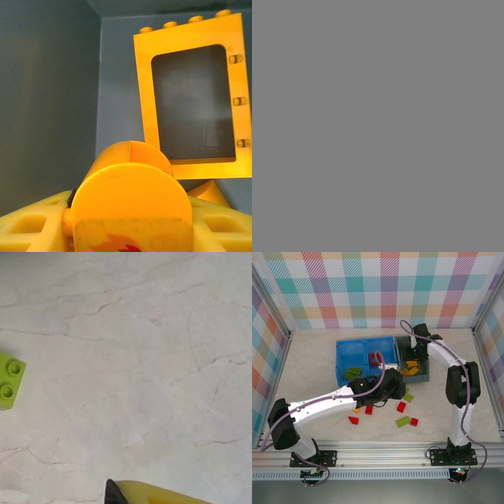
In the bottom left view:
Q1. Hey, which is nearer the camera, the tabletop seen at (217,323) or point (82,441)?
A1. point (82,441)

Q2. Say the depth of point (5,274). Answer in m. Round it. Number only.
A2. 0.31

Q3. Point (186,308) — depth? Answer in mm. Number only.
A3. 400

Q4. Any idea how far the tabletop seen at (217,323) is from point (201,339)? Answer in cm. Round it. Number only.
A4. 3

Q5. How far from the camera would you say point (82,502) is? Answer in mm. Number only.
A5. 318

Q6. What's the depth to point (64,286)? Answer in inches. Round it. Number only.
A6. 13

